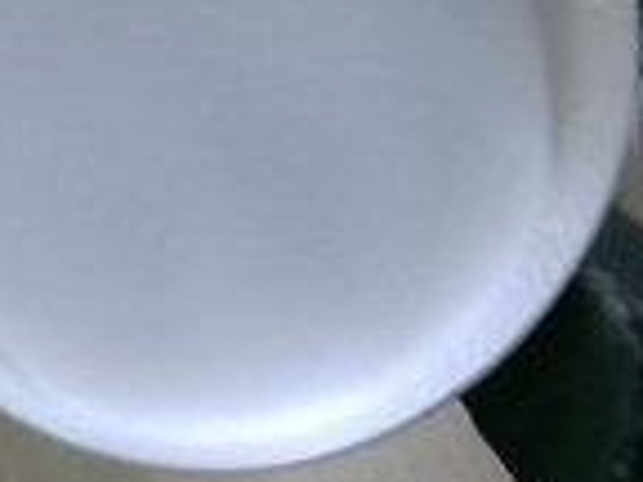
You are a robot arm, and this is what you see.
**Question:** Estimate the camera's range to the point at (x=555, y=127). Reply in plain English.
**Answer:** The distance between the camera and the point at (x=555, y=127) comes out to 3.2 in.

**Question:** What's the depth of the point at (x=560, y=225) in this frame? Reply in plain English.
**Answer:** In this image, the depth of the point at (x=560, y=225) is roughly 3.2 in.

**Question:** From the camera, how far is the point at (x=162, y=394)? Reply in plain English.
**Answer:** The point at (x=162, y=394) has a depth from the camera of 3.0 in.

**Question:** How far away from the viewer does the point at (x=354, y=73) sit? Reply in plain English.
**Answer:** The point at (x=354, y=73) lies at roughly 3.1 in from the camera.

